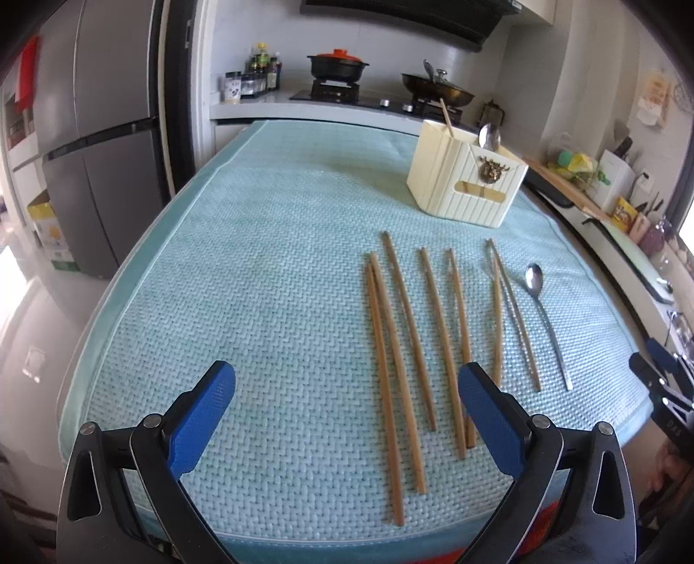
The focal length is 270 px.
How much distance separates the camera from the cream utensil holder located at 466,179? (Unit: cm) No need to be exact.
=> 33 centimetres
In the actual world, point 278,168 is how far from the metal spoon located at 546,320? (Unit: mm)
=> 470 millimetres
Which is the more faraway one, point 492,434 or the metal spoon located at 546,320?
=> the metal spoon located at 546,320
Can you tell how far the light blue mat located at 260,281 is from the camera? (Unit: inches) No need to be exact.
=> 9 inches
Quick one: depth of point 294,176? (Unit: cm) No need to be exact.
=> 40 centimetres
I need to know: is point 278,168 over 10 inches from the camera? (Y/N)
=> Y
